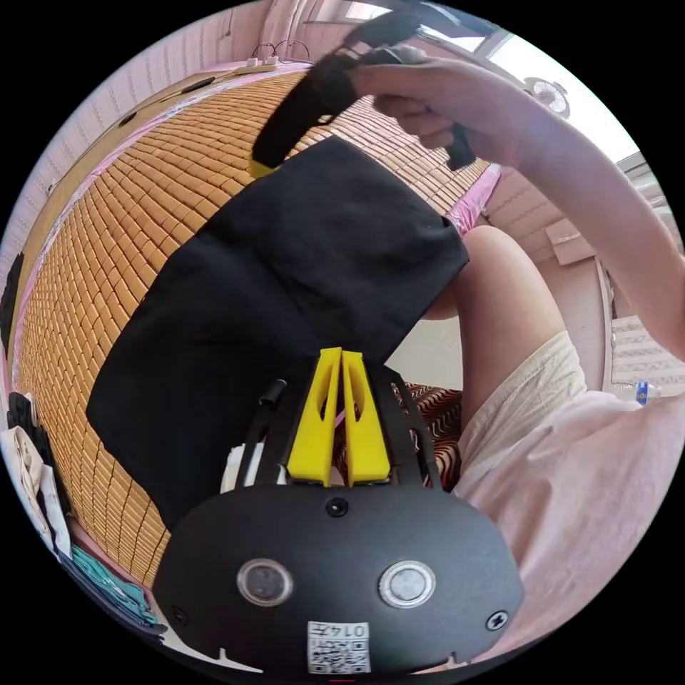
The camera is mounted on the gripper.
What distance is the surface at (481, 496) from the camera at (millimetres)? 183 millimetres.
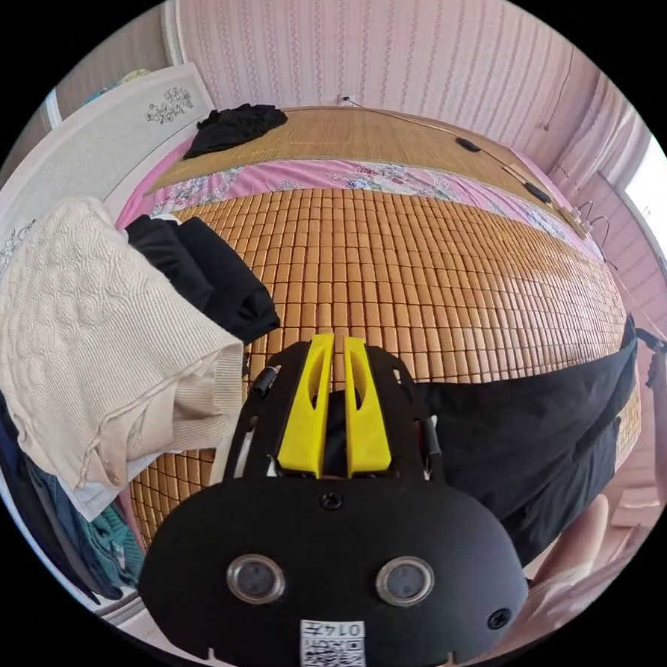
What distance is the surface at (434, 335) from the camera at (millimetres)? 351 millimetres.
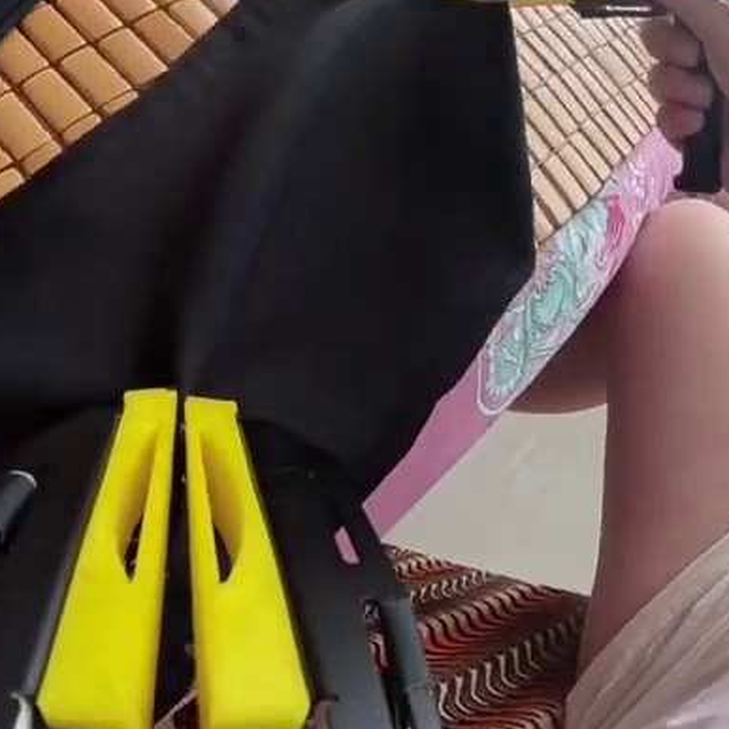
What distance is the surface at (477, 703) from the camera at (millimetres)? 369 millimetres.
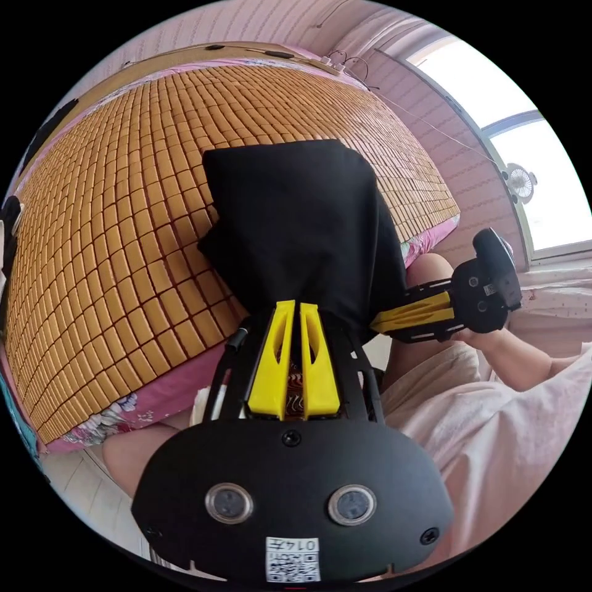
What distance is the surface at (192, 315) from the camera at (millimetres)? 198 millimetres.
